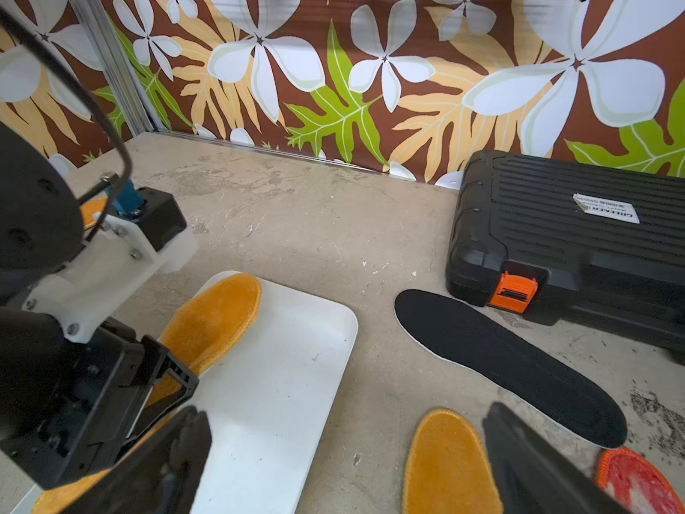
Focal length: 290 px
1. If this photo were rotated 180 degrees, would the fleecy yellow insole at (449, 479) end up right of centre?
No.
2. Should someone who says the fleecy yellow insole at (449, 479) appears left of the gripper in the wrist camera view be corrected?
Yes.
